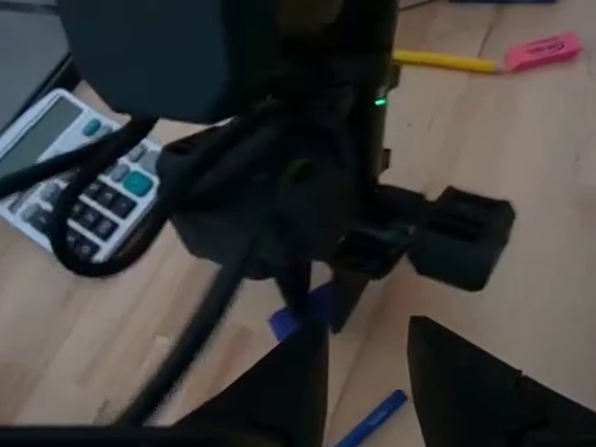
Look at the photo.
Prompt: If the red eraser near 556,49 and the blue pen near 391,403 swapped places, which one would move leftward in the picture, the red eraser near 556,49 or the blue pen near 391,403?
1. the blue pen 2. the red eraser
Response: 2. the red eraser

Prompt: Taking x to grow rightward, would the offset dx = x_object - x_centre for the red eraser near 556,49 be positive or negative?
1. positive 2. negative
Response: 1. positive

Prompt: To move the blue pen near 391,403 farther from the frame's centre, would a left or right pan of the camera help?
1. right 2. left
Response: 2. left

